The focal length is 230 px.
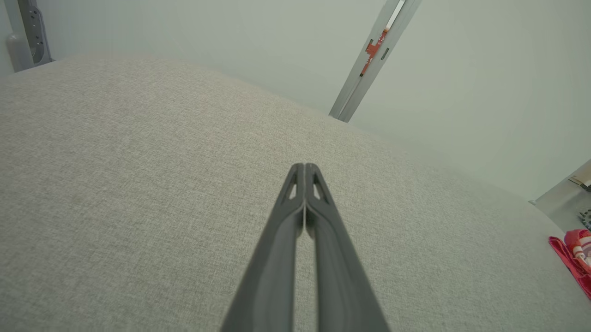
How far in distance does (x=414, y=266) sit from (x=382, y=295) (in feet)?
0.191

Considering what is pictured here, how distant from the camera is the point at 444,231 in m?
0.287

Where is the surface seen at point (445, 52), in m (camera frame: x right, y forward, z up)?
(0.434, 0.640, 0.307)

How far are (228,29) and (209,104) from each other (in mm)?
464

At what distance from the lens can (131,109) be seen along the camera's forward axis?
0.838ft

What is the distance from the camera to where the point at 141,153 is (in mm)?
214

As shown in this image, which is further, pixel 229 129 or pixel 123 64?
pixel 123 64

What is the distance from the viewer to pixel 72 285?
130 mm

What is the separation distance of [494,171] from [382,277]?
3.167ft

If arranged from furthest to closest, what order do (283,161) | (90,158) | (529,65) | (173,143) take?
(529,65), (283,161), (173,143), (90,158)

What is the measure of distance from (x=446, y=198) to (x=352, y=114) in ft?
1.565

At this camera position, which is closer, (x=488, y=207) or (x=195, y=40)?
(x=488, y=207)

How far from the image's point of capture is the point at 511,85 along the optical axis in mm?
672

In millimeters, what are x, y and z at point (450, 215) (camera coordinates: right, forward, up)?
(224, 321, -84)

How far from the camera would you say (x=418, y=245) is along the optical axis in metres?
0.251

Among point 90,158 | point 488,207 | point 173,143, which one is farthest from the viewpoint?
point 488,207

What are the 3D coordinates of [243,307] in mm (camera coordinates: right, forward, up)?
(-12, 50, -34)

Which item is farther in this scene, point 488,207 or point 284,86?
point 284,86

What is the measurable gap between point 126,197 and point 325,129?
0.968 ft

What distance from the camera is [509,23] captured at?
0.580 meters

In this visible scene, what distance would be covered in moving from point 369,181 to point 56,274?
31.0cm

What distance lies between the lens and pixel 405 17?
59.9 cm

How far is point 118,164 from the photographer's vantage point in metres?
0.197
